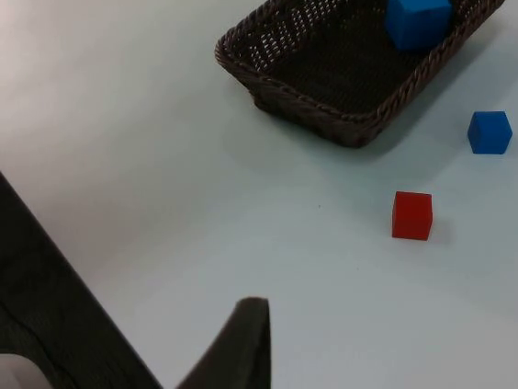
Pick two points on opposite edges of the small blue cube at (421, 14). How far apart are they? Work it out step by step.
Physical size ~ 7.4 cm
Endpoints: (385, 21), (451, 9)
Apparent size = sqrt((451 - 385)**2 + (21 - 9)**2) = 67 px
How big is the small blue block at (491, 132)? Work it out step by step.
Physical size ~ 4.1 cm
Endpoints: (467, 132), (512, 132)
Apparent size = 512 - 467 = 45 px
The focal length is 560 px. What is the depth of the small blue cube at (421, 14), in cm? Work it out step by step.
Depth = focal length * physical size / apparent size = 560 * 7.4 / 67 = 61.9 cm
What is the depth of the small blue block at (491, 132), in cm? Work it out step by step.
Depth = focal length * physical size / apparent size = 560 * 4.1 / 45 = 51.0 cm
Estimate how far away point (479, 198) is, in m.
0.497
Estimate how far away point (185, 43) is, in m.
0.661
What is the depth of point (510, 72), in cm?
61.2
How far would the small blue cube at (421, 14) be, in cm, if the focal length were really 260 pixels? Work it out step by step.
Depth = focal length * physical size / apparent size = 260 * 7.4 / 67 = 28.7 cm
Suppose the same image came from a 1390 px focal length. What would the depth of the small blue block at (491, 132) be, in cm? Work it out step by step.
Depth = focal length * physical size / apparent size = 1390 * 4.1 / 45 = 126.6 cm
